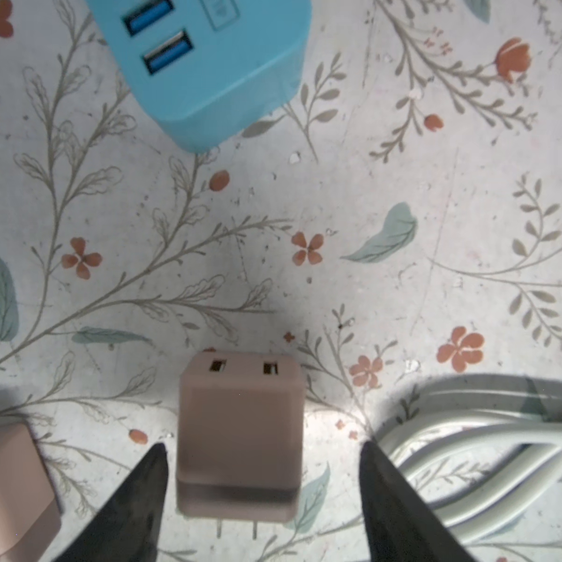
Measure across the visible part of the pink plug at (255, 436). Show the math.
Real size ≈ 3.9 cm
Opposite edges: (177, 433), (302, 439)
Size in the image = sqrt((302 - 177)^2 + (439 - 433)^2) = 125 px
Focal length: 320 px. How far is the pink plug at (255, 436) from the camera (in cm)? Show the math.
Distance = focal length * real size / size in the image = 320 * 3.9 / 125 = 10.0 cm
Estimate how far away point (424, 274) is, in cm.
11.5
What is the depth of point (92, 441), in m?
0.128
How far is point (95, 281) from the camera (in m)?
0.118
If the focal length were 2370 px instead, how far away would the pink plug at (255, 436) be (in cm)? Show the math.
Distance = focal length * real size / size in the image = 2370 * 3.9 / 125 = 73.9 cm
